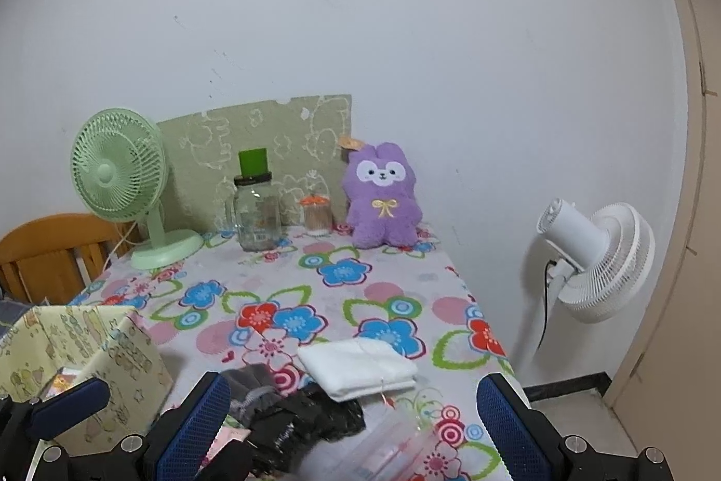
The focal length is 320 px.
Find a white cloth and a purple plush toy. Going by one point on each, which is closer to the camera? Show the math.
White cloth: pixel (350, 368), depth ≈ 24.5 cm
Purple plush toy: pixel (379, 178), depth ≈ 56.0 cm
Depths: 24.5 < 56.0
Closer: white cloth
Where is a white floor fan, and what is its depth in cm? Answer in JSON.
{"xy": [604, 262], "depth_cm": 50.3}
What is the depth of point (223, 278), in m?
0.49
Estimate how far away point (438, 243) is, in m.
0.58
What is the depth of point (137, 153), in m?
0.41
